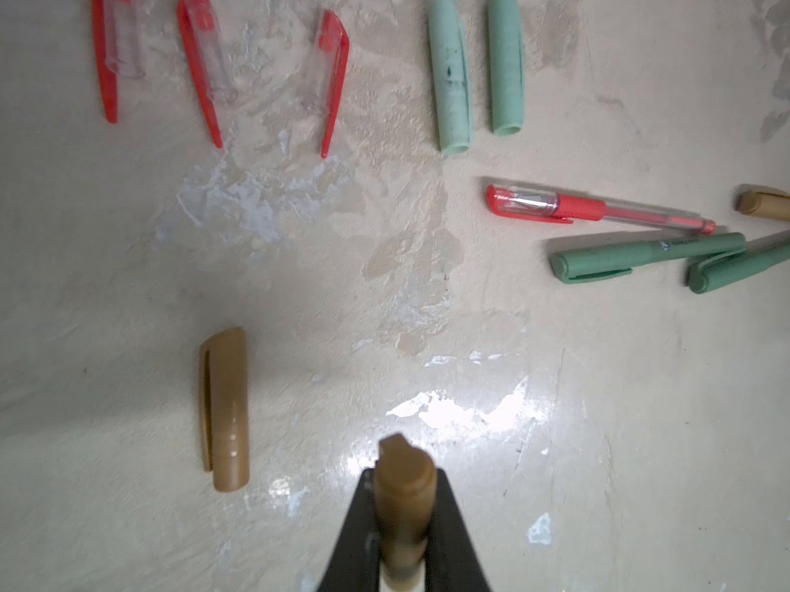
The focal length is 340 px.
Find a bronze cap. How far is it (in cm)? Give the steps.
Pixel: (405, 512)
Endpoints: (376, 511), (431, 517)
Size in pixels = √((431 − 376)² + (517 − 511)²) = 55 px
Actual size ≈ 1.1 cm
Depth = focal length × actual size / size in pixels = 340 × 1.1 / 55 = 6.8 cm
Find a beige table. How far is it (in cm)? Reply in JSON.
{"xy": [624, 422], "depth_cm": 20.2}
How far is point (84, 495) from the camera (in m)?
0.13
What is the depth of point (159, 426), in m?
0.13
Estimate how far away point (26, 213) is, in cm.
11.8
